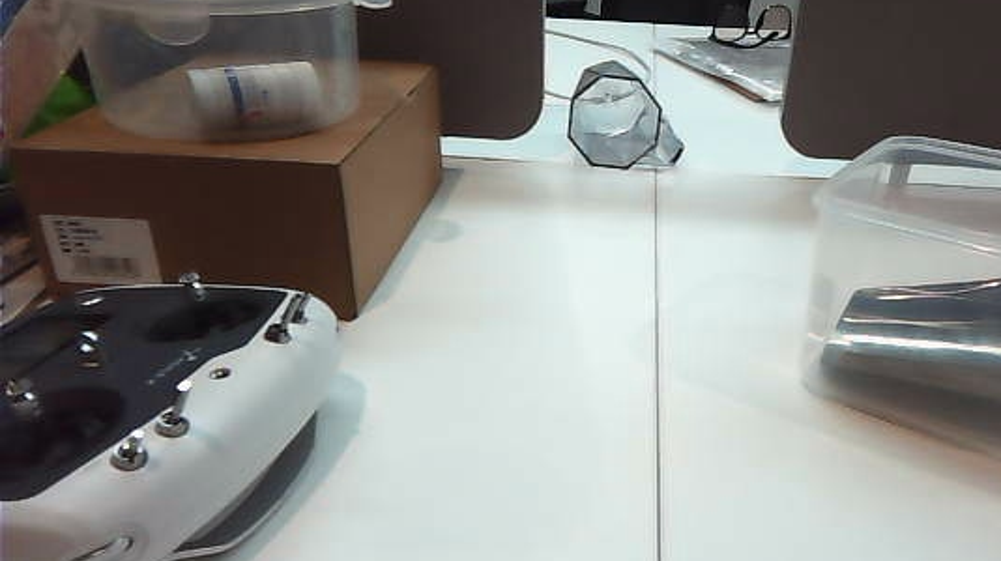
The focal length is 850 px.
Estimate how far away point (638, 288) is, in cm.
53.6
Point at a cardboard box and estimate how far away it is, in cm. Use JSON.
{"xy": [244, 182], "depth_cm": 44.7}
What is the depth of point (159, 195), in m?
0.453
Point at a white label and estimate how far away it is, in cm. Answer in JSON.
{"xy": [90, 245], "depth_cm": 46.9}
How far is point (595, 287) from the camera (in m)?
0.535
